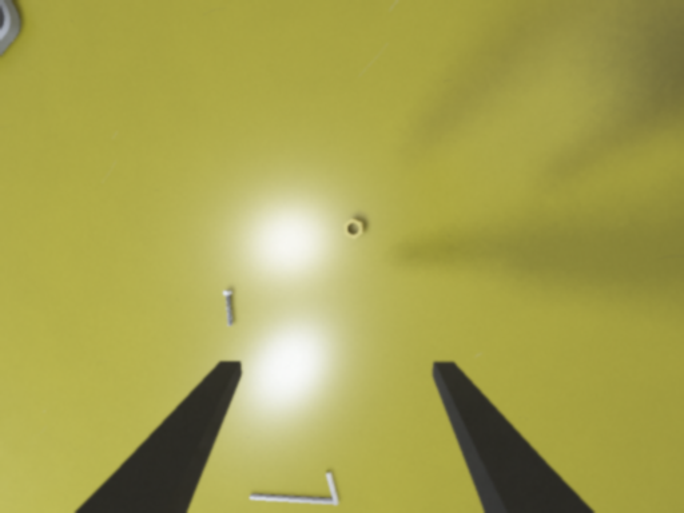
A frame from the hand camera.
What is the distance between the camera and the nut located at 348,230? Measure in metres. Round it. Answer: 0.18
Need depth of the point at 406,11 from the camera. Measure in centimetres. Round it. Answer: 15
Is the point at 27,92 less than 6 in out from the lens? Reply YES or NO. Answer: NO
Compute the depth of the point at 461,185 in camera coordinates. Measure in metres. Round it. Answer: 0.16
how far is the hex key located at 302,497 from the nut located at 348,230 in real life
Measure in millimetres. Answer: 195
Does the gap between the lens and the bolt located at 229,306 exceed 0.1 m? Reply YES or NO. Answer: YES
